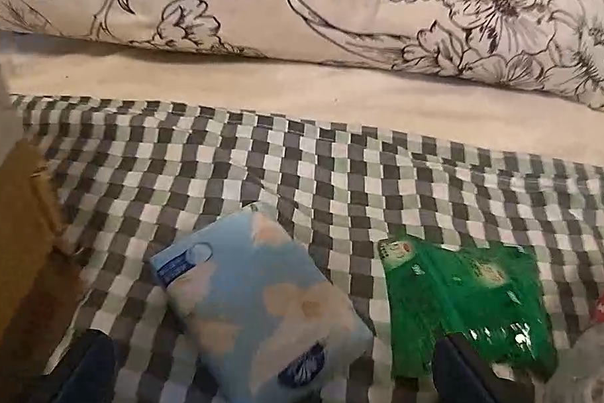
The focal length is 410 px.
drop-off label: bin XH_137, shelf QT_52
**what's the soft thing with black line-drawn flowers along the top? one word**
Pillow

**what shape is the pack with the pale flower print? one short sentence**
It's roughly rectangular with soft edges.

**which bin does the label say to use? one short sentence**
The label says bin XH_137.

**I'd like to know the width of the tissue pack at [258, 307]. In centimetres, please. Leave out the unit.**
5.2

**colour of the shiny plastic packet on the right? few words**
bright green

